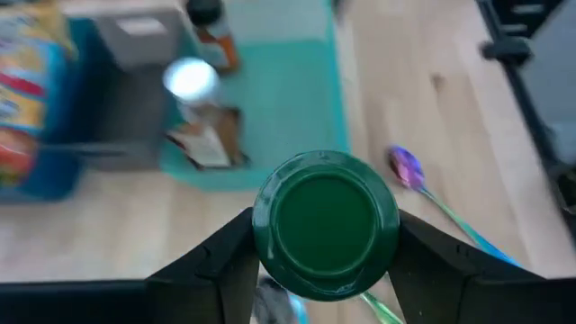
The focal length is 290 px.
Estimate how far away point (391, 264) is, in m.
0.09
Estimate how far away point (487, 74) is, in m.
0.38
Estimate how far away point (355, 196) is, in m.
0.08
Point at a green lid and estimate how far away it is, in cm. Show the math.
Location: (327, 221)
Endpoints: (325, 151), (325, 300)
Apparent size = 300 - 151 = 149 px
Actual size ≈ 4.2 cm
Depth = focal length × actual size / apparent size = 290 × 4.2 / 149 = 8.2 cm
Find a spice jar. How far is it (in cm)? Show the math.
Location: (217, 46)
Endpoints: (197, 39), (229, 30)
Apparent size = √((229 - 197)² + (39 - 30)²) = 33 px
Actual size ≈ 4.0 cm
Depth = focal length × actual size / apparent size = 290 × 4.0 / 33 = 35.2 cm
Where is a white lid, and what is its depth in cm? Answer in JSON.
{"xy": [191, 76], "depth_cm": 27.1}
